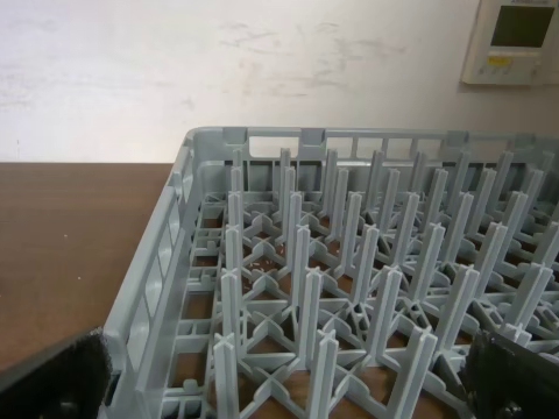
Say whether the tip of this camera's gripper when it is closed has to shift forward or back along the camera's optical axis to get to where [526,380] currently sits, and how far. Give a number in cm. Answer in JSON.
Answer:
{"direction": "back", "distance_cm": 2.3}

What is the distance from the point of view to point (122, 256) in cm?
40.1

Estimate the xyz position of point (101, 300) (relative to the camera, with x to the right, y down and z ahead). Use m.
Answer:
(-0.161, 0.083, 0.345)

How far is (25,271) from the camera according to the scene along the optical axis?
0.38 metres

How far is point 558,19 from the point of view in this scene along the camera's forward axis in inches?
22.15

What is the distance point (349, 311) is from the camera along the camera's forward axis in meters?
0.32

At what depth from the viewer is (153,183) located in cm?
55.2

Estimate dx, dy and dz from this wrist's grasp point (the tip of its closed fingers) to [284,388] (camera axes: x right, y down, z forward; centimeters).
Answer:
(0.2, 8.5, 15.8)

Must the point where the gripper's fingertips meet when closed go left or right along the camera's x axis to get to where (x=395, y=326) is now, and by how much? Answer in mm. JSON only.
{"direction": "right", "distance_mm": 93}

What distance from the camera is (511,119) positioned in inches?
25.48

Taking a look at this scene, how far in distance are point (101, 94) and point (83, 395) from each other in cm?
56.2

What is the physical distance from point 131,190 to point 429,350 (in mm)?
445

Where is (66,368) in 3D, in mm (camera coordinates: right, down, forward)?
(-44, 33, 79)

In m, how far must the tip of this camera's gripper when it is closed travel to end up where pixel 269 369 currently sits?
0.20

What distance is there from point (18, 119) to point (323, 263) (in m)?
0.51

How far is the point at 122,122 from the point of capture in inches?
22.85

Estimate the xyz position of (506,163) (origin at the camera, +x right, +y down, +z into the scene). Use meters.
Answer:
(0.283, -0.057, 0.463)

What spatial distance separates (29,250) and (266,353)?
29.1 cm

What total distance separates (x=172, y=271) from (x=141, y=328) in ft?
0.22

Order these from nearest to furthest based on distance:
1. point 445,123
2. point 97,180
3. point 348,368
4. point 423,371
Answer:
point 423,371 < point 348,368 < point 97,180 < point 445,123

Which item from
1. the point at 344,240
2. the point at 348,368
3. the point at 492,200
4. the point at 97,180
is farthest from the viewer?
the point at 97,180

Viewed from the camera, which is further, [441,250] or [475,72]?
[475,72]

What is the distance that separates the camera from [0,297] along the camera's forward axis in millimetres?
345

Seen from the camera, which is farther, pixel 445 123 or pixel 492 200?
pixel 445 123

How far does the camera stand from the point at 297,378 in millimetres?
270

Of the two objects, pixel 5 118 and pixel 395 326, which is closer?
pixel 395 326

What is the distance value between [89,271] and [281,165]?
0.769 ft
